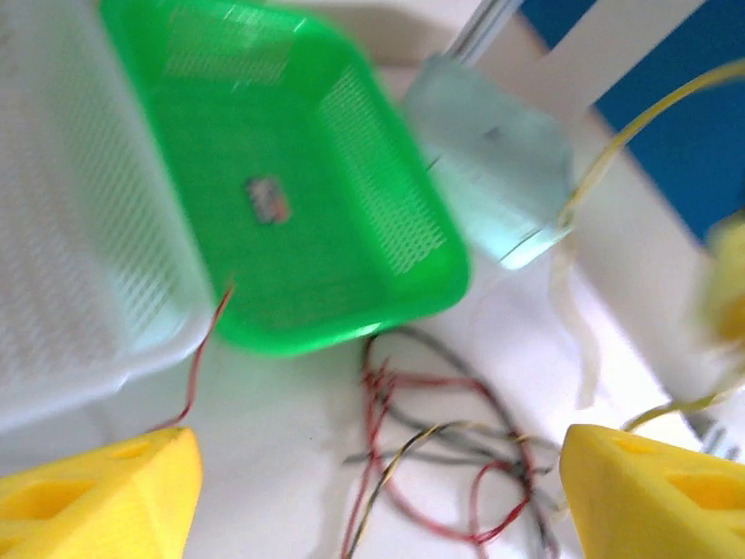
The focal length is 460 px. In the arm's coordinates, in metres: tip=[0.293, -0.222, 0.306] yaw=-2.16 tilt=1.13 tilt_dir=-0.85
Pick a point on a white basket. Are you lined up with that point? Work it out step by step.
White basket: at (105, 294)
Where the gripper would land, going straight down: (178, 552)
Gap right in the picture ≈ -0.094 m
Gap up in the picture ≈ 0.169 m
Picture right, in the arm's axes = (cos(yaw), sin(yaw)) = (cos(-2.16), sin(-2.16)) = (-0.556, -0.831)
Picture up, in the arm's axes = (-sin(yaw), cos(yaw)) = (0.831, -0.556)
Move = gap right × picture right + gap up × picture up = -0.094 × (-0.556, -0.831) + 0.169 × (0.831, -0.556) = (0.193, -0.016) m
Goal = tip + move = (0.293, -0.222) + (0.193, -0.016) = (0.486, -0.238) m
Length of the move = √(0.193² + (-0.016)²) = 0.194 m
Lined up (within 0.02 m)? 0.194 ≥ 0.02, so no
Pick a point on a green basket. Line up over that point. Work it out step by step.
Green basket: at (314, 209)
Where the gripper would land, going straight down: (178, 552)
Gap right in the picture ≈ 0.068 m
Gap up in the picture ≈ 0.325 m
Picture right, in the arm's axes = (cos(yaw), sin(yaw)) = (cos(-2.16), sin(-2.16)) = (-0.556, -0.831)
Picture up, in the arm's axes = (-sin(yaw), cos(yaw)) = (0.831, -0.556)
Move = gap right × picture right + gap up × picture up = 0.068 × (-0.556, -0.831) + 0.325 × (0.831, -0.556) = (0.232, -0.237) m
Goal = tip + move = (0.293, -0.222) + (0.232, -0.237) = (0.525, -0.459) m
Length of the move = √(0.232² + (-0.237)²) = 0.332 m
Lined up before the move (within 0.02 m)? 0.332 ≥ 0.02, so no
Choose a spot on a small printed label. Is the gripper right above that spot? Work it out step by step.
Small printed label: at (264, 191)
Where the gripper would land, going straight down: (178, 552)
Gap right in the picture ≈ 0.011 m
Gap up in the picture ≈ 0.324 m
Picture right, in the arm's axes = (cos(yaw), sin(yaw)) = (cos(-2.16), sin(-2.16)) = (-0.556, -0.831)
Picture up, in the arm's axes = (-sin(yaw), cos(yaw)) = (0.831, -0.556)
Move = gap right × picture right + gap up × picture up = 0.011 × (-0.556, -0.831) + 0.324 × (0.831, -0.556) = (0.263, -0.189) m
Goal = tip + move = (0.293, -0.222) + (0.263, -0.189) = (0.556, -0.411) m
Length of the move = √(0.263² + (-0.189)²) = 0.324 m
Lined up (within 0.02 m)? 0.324 ≥ 0.02, so no
